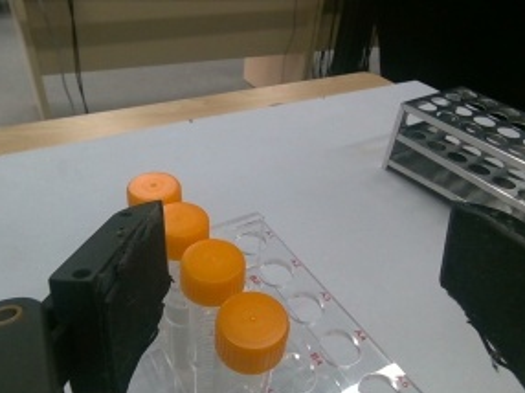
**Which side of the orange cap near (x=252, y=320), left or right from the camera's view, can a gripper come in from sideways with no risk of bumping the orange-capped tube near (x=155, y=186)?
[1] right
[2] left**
1

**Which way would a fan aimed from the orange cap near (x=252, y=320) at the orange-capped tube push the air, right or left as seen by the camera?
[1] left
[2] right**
1

